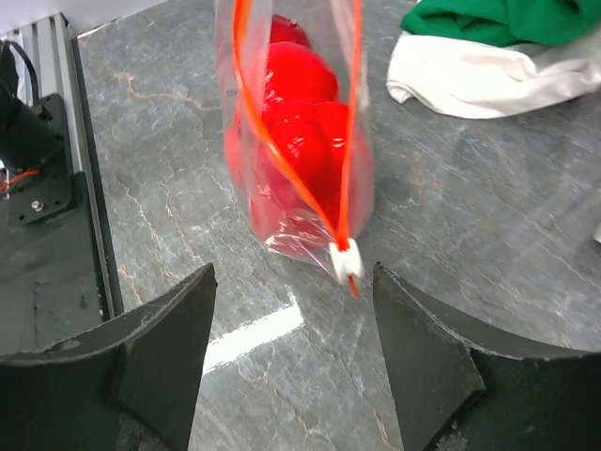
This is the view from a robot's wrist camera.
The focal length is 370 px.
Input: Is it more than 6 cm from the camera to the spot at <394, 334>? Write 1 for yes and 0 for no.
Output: 1
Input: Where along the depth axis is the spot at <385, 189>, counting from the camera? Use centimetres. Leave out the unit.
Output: 35.0
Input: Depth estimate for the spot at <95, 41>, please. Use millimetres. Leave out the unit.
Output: 546
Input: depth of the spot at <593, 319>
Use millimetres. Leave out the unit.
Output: 272
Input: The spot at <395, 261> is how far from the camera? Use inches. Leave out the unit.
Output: 12.4
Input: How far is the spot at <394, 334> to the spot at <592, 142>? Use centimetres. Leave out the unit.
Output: 35.0
